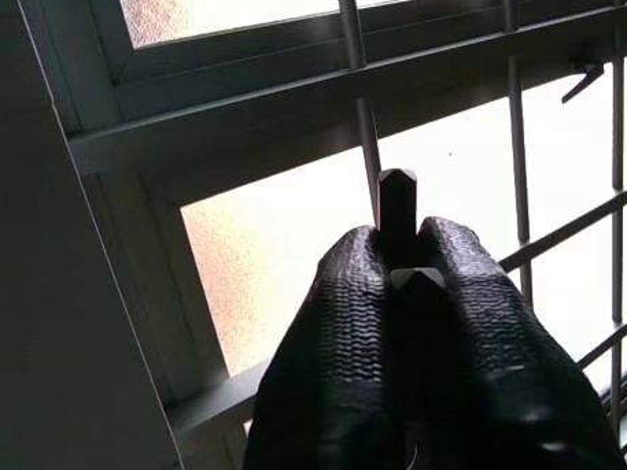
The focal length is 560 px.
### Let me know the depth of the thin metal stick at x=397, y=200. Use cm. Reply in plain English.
From the viewpoint of this photo, the thin metal stick at x=397, y=200 is 9.0 cm away.

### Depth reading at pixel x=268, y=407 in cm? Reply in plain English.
From where the picture was taken, pixel x=268, y=407 is about 6.3 cm away.

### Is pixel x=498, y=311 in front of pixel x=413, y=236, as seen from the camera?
Yes

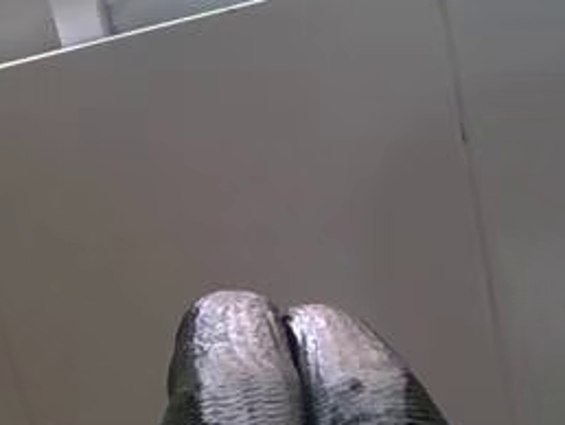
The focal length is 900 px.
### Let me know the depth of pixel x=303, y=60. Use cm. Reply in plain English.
From the viewpoint of this photo, pixel x=303, y=60 is 32.3 cm away.

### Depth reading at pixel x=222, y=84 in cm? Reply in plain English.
From where the picture was taken, pixel x=222, y=84 is about 32.4 cm away.

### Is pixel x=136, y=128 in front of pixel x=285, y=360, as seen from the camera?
No

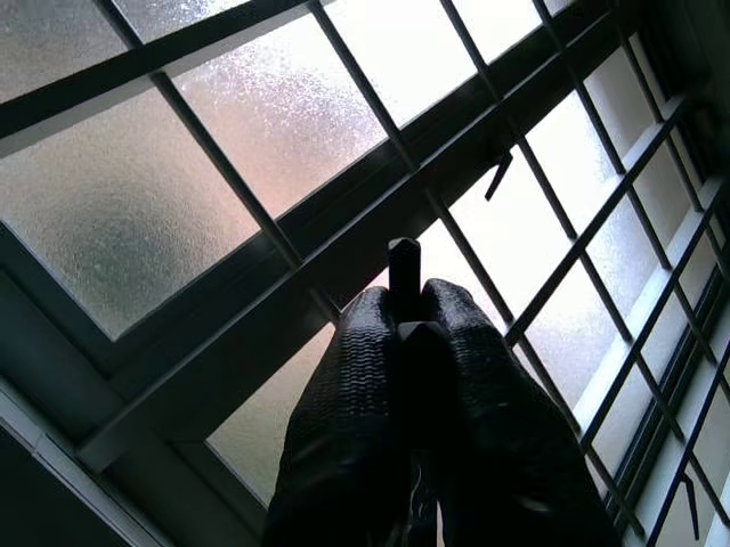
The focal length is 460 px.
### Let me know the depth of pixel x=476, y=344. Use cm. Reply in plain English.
From the viewpoint of this photo, pixel x=476, y=344 is 7.1 cm away.

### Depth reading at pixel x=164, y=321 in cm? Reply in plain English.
From where the picture was taken, pixel x=164, y=321 is about 36.0 cm away.

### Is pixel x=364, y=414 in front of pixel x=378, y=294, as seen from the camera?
Yes

